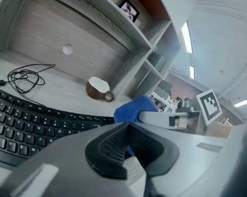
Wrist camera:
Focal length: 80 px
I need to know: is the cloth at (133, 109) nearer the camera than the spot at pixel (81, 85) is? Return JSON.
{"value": true}

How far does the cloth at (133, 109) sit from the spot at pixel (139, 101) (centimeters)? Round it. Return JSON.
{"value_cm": 3}

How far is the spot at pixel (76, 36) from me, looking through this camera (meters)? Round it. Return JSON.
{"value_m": 0.25}

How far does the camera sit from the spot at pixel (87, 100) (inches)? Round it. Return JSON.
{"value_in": 11}

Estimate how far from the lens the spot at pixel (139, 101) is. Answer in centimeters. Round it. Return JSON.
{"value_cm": 20}

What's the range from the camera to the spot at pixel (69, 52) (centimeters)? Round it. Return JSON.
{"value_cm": 28}

